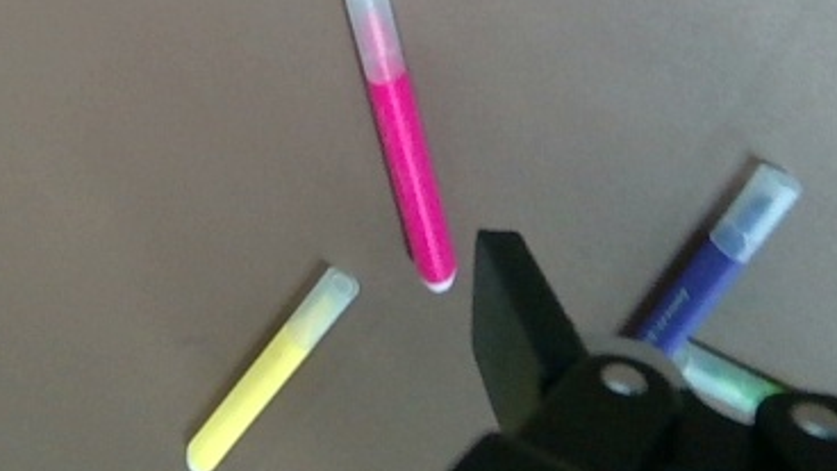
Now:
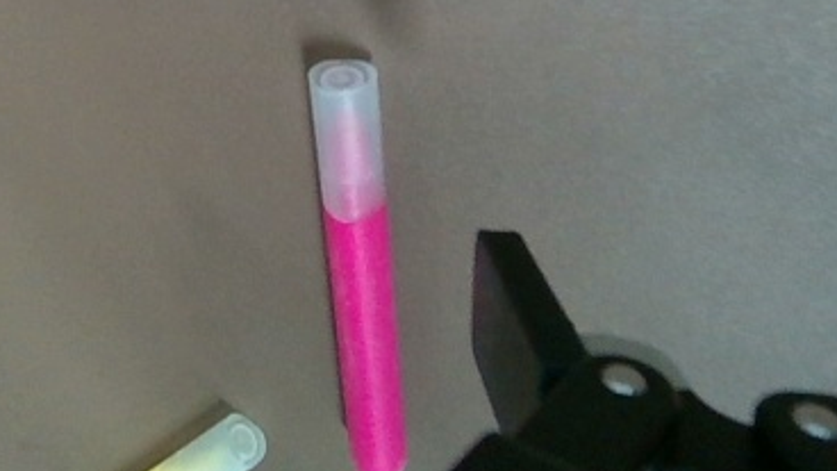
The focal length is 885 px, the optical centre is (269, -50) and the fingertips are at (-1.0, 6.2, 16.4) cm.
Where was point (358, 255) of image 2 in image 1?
[395, 106]
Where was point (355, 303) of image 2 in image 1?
[399, 144]
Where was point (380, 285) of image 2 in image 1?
[415, 130]
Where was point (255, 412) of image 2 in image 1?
[346, 262]
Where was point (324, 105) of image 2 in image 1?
[354, 6]
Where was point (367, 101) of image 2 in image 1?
out of view
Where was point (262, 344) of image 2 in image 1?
[343, 203]
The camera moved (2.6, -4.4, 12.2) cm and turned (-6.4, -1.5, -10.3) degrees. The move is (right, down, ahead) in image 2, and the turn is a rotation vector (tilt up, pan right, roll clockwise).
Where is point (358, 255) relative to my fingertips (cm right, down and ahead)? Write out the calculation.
In image 1: (395, 106)
Lens distortion: small
Without the rotation = (395, 106) rotated by (6.4, 1.5, 10.3) degrees = (396, 28)
Parallax in y = 28 - 255 = -227 px
Pixels from centre = 28 - (-50) = 78 px
Depth = (focal length * move down - pixels from centre * move ahead) / parallax = (885 * (-4.4) - 78 * 12.2) / (-227) = (-3894 - 951.6) / (-227) = -4845.6 / (-227) = 21.3 cm
Right of the camera = (x - centre x) * depth / focal length = (358 - 269) * 21.3 / 885 = 2.1 cm
Down from the camera = (y - centre y) * depth / focal length = (255 - (-50)) * 21.3 / 885 = 7.3 cm
Offset = (right, down, depth) - fingertips = (2.1, 7.3, 21.3) - (-1.0, 6.2, 16.4) = (3.1, 1.1, 4.9) cm
Would closing now pinch that exact spot? no
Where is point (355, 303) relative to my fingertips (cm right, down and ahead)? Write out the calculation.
In image 1: (399, 144)
Lens distortion: small
Without the rotation = (399, 144) rotated by (6.4, 1.5, 10.3) degrees = (392, 65)
Parallax in y = 65 - 303 = -238 px
Pixels from centre = 65 - (-50) = 115 px
Depth = (focal length * move down - pixels from centre * move ahead) / parallax = (885 * (-4.4) - 115 * 12.2) / (-238) = (-3894 - 1403) / (-238) = -5297 / (-238) = 22.3 cm
Right of the camera = (x - centre x) * depth / focal length = (355 - 269) * 22.3 / 885 = 2.2 cm
Down from the camera = (y - centre y) * depth / focal length = (303 - (-50)) * 22.3 / 885 = 8.9 cm
Offset = (right, down, depth) - fingertips = (2.2, 8.9, 22.3) - (-1.0, 6.2, 16.4) = (3.2, 2.7, 5.9) cm
Would closing now pinch that exact spot? no
